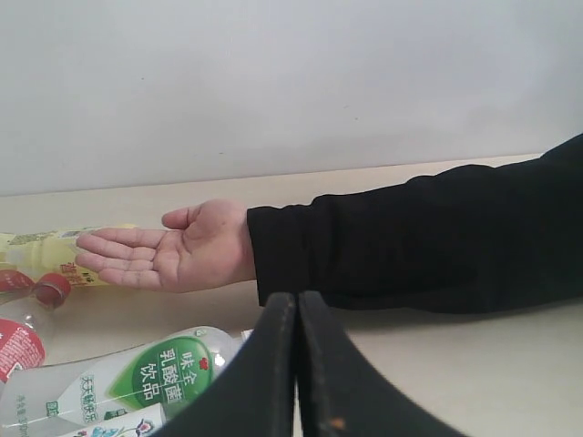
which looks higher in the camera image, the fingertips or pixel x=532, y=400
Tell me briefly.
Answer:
The fingertips are higher in the camera image.
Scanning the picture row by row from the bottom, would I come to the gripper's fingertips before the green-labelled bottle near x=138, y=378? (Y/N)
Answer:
N.
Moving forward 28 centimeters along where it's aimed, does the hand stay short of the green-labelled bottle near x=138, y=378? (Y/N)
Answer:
N.
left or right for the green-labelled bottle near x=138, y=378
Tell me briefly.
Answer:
The green-labelled bottle near x=138, y=378 lies to the gripper's left.
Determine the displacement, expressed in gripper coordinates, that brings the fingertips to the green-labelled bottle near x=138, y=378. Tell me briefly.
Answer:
Go 9.6 centimeters left, 13.1 centimeters down and 12.9 centimeters forward.
